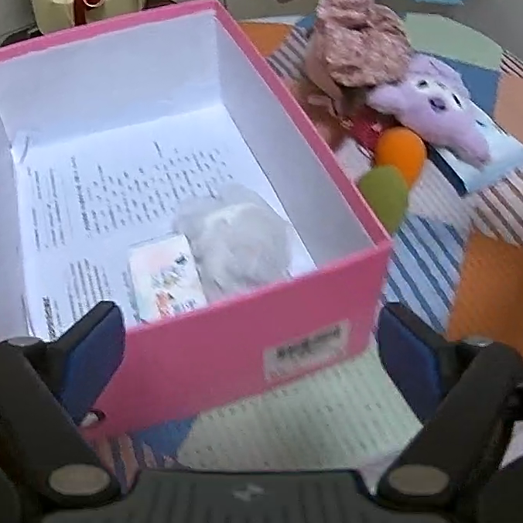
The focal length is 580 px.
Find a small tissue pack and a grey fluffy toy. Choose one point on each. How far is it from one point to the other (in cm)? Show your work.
Small tissue pack: at (165, 278), depth: about 36.2 cm
Grey fluffy toy: at (239, 243), depth: about 35.5 cm
Offset in the image plane: about 5.2 cm
Depth offset = 36.2 - 35.5 = 0.7 cm
Total distance = sqrt(offset in the image plane^2 + depth offset^2) = sqrt(5.2^2 + 0.7^2) = 5.2 cm
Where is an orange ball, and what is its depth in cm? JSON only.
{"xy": [401, 154], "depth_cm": 43.3}
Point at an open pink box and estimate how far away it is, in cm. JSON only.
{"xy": [254, 320], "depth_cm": 26.2}
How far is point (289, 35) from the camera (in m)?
0.648
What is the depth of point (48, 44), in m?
0.436
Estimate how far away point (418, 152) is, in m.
0.436
